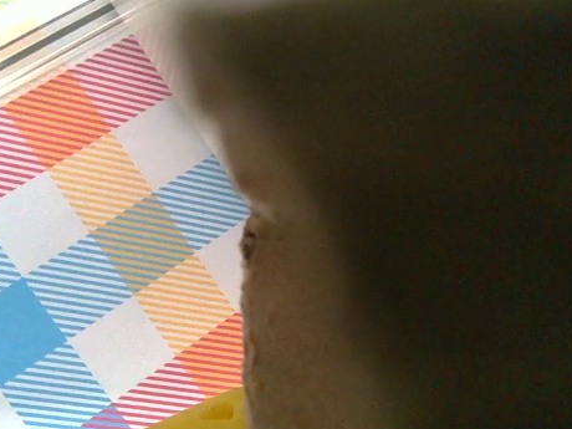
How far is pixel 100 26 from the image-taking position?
0.553 meters

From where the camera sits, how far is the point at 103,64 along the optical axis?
0.572m

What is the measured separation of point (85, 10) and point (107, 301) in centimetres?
33.1

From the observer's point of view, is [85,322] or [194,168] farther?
[194,168]

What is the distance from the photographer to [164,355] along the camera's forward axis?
56.0cm

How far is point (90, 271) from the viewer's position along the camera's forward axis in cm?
54.6

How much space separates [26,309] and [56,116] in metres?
0.223

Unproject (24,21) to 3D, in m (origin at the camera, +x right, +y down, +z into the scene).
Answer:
(-0.276, -0.203, 0.500)

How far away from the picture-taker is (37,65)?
53.4 cm

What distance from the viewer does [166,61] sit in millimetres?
477

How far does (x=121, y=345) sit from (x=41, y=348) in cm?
8.7

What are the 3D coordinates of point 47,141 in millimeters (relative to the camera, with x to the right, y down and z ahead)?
(-274, -84, 546)

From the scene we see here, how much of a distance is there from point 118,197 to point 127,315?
0.138 m

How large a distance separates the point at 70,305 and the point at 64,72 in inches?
10.64

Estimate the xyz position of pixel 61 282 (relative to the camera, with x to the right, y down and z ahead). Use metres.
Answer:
(-0.255, 0.078, 0.536)

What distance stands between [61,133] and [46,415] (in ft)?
1.051

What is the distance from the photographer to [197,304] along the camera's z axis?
22.66 inches

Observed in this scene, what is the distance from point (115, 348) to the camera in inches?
21.47

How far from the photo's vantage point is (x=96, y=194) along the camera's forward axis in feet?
1.823
